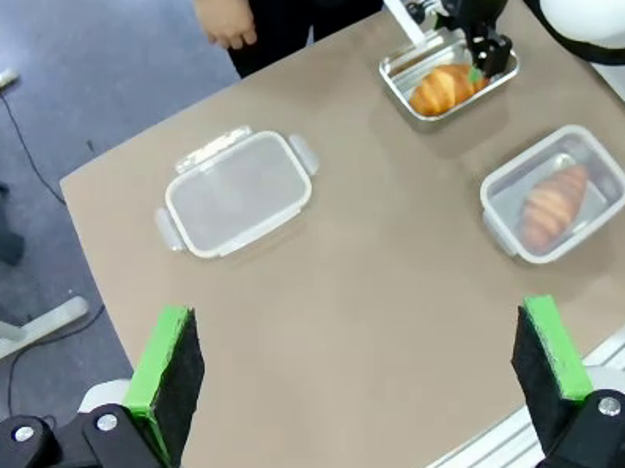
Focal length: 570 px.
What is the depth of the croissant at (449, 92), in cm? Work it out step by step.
True size ≈ 6.2 cm
Edges: (435, 68), (457, 106)
Size in pixels = √((457 - 435)² + (106 - 68)²) = 44 px
Depth = focal length × true size / size in pixels = 570 × 6.2 / 44 = 80.3 cm
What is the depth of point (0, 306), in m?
1.57
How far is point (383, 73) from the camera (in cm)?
79.1
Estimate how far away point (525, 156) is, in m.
0.73
